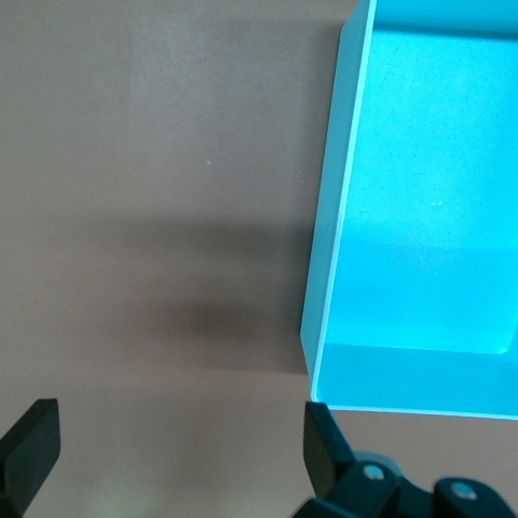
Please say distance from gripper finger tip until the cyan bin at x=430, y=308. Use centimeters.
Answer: Roughly 34cm.
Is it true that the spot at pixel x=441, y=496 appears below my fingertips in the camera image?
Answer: Yes.
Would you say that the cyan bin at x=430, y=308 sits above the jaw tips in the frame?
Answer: Yes.
